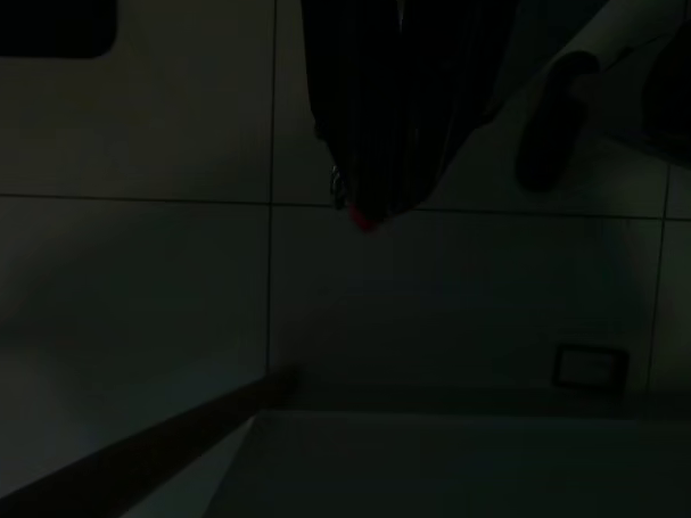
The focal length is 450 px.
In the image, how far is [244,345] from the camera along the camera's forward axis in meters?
0.678

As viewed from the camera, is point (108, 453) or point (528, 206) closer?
point (108, 453)

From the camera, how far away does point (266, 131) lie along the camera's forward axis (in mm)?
646

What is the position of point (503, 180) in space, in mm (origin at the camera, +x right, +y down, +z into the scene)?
(227, -113, 647)

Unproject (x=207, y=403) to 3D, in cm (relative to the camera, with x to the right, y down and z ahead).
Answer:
(-14.2, 14.9, 46.0)

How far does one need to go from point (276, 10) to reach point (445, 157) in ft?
2.127

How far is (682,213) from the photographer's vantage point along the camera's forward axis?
2.111ft

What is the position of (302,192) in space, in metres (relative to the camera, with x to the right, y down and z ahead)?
(-0.064, -0.096, 0.660)

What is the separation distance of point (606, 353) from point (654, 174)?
26.8 centimetres

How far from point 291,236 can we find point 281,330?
14.3 cm

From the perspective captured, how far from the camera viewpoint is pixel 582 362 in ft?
2.169

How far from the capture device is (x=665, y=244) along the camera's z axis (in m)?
0.647

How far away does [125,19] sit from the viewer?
639mm

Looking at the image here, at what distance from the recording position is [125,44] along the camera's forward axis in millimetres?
642

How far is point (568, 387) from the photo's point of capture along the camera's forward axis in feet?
2.176

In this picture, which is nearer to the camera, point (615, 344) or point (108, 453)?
point (108, 453)

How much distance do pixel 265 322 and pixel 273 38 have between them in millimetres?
409

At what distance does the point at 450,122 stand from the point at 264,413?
0.547 metres

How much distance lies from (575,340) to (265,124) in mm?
553

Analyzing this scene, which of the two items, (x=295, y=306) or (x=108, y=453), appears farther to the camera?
(x=295, y=306)

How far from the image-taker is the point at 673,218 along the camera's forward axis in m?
0.644
